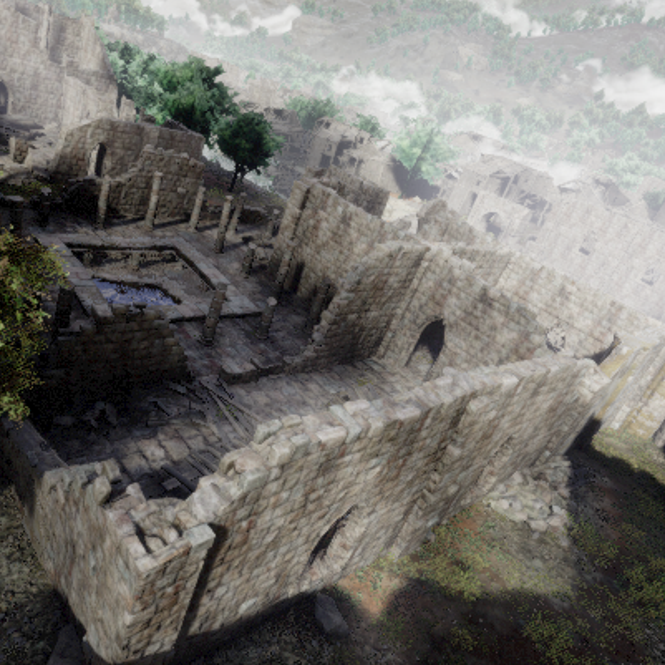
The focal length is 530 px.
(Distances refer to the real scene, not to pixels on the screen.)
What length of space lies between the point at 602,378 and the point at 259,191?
51.4 metres

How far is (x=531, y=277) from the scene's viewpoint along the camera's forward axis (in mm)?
34063

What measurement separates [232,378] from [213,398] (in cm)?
167

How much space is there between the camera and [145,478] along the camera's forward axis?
16910 millimetres

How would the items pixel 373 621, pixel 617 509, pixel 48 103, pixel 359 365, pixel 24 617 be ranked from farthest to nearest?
pixel 48 103
pixel 359 365
pixel 617 509
pixel 373 621
pixel 24 617

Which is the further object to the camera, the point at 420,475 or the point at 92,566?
the point at 420,475

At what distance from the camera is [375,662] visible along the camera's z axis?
46.4 feet

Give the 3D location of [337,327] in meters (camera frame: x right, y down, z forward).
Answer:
(0.13, -0.25, 26.20)

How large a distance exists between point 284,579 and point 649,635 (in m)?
12.6

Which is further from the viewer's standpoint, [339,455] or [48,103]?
[48,103]

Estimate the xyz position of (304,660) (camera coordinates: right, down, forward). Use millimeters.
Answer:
(-776, 8319, 13557)

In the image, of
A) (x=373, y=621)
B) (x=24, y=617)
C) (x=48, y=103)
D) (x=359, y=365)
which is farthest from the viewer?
(x=48, y=103)

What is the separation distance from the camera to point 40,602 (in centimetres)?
1268

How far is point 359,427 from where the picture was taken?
447 inches

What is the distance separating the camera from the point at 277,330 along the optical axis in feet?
95.9

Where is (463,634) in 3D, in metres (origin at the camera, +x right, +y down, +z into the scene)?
(3.67, 8.64, 15.69)

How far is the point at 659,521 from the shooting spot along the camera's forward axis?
2398cm

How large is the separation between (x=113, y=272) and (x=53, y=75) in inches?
1636

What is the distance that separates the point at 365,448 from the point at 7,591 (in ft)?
31.6

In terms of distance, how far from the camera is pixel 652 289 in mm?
64769

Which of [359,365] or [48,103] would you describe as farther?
[48,103]

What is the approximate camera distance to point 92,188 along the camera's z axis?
33.9 metres

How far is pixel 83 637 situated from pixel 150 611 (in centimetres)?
290
